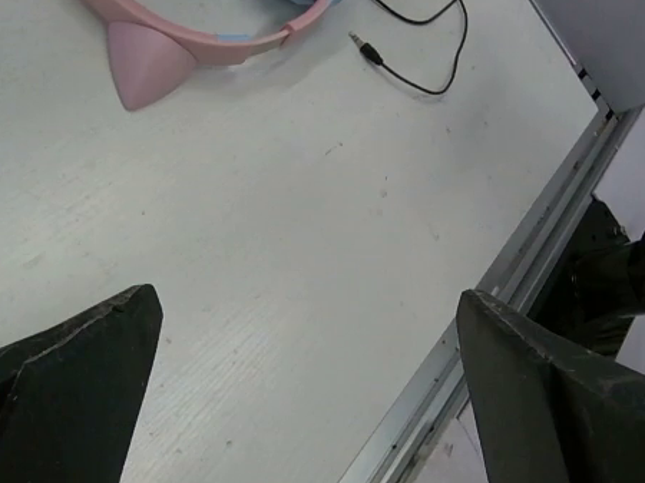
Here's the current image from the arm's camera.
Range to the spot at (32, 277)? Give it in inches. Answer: 10.9 in.
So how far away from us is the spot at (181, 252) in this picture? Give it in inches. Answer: 12.6 in.
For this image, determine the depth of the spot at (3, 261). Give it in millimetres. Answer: 272 mm.
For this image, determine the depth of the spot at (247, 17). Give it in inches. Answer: 15.2 in.
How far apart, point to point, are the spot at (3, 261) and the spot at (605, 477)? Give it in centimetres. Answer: 27.8 cm.
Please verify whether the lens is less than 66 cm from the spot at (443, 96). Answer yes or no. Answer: Yes.
